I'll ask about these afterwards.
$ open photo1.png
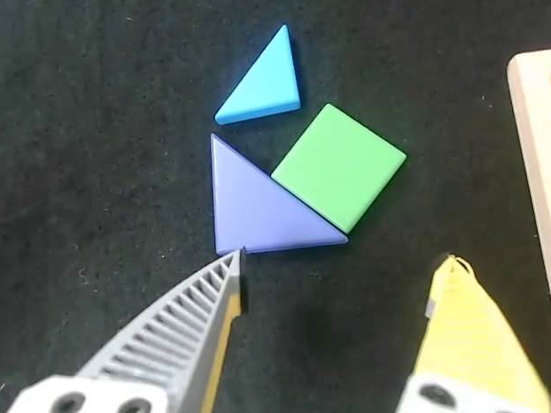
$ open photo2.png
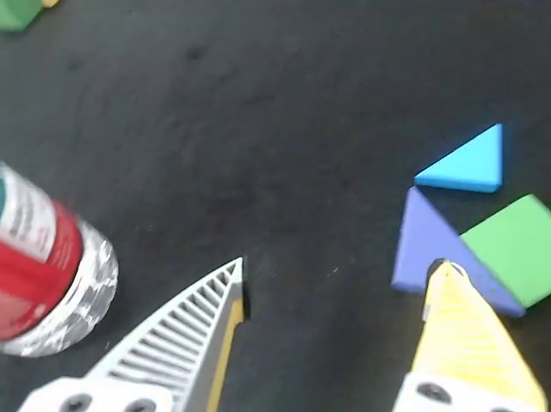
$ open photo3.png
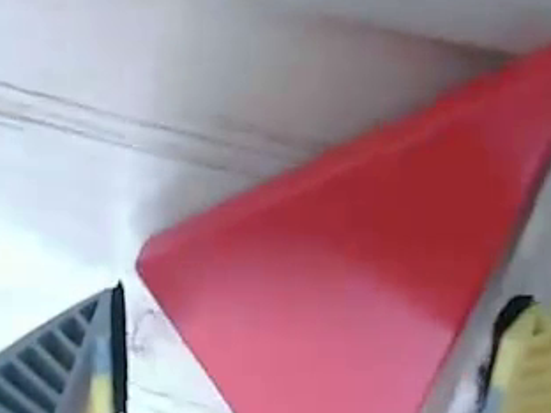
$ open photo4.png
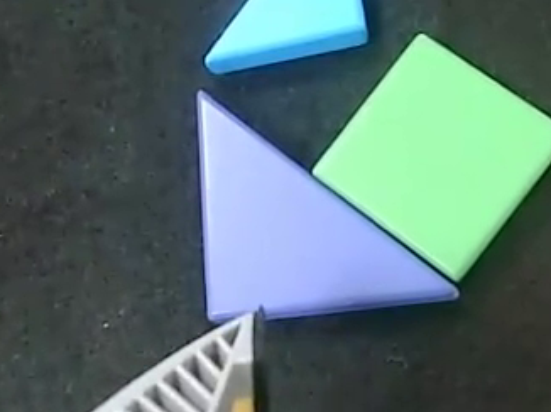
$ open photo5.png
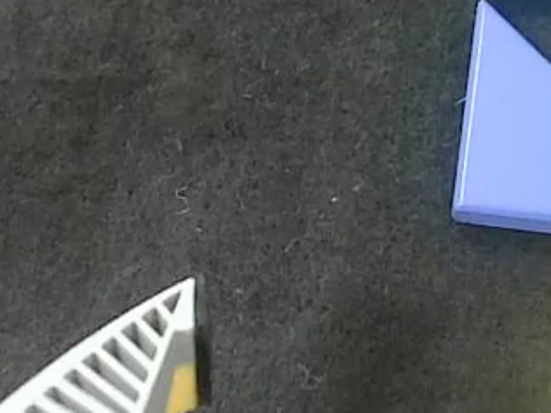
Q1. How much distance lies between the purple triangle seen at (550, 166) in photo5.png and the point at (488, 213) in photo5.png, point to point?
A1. 14 mm

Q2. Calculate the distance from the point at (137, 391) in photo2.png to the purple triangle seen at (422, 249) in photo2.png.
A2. 122 mm

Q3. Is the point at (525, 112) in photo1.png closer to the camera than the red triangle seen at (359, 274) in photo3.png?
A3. no

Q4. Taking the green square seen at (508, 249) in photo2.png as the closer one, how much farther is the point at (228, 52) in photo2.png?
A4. 93 mm

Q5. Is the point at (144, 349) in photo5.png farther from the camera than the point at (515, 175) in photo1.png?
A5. no

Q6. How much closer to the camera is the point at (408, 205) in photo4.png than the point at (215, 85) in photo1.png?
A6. 28 mm

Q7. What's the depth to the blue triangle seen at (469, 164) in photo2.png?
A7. 173 mm

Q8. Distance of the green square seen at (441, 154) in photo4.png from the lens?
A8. 140 mm

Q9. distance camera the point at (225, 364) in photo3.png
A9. 123 mm

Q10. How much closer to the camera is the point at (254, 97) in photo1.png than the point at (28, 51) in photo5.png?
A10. 35 mm

